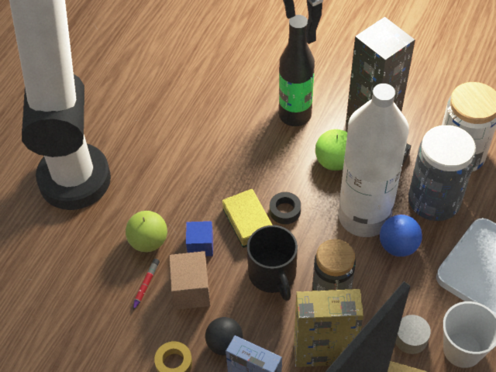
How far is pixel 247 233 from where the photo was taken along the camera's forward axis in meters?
1.428

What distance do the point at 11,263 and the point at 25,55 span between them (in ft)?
1.242

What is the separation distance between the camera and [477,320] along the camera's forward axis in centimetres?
131.4

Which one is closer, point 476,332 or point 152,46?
point 476,332

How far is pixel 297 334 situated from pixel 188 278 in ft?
0.658

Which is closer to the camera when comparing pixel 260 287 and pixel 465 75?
pixel 260 287

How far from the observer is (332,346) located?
1268 millimetres

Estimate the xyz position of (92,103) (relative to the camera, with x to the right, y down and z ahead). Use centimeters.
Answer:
(-28.6, -15.2, 163.0)

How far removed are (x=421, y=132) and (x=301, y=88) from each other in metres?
0.238

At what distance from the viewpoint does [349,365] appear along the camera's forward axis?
82.7cm

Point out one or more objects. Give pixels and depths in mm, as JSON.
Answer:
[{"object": "bottle", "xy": [296, 76], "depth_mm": 1479}, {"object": "jar", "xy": [442, 173], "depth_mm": 1356}]

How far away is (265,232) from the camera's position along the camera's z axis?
1.386m

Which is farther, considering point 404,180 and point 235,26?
point 235,26

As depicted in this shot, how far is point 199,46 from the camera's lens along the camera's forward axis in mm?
1706

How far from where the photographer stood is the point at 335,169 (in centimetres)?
150.4

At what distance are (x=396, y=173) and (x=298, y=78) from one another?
263mm

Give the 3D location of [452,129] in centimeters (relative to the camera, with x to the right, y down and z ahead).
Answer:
(32.0, -8.9, 138.2)

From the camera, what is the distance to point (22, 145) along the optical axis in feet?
5.176
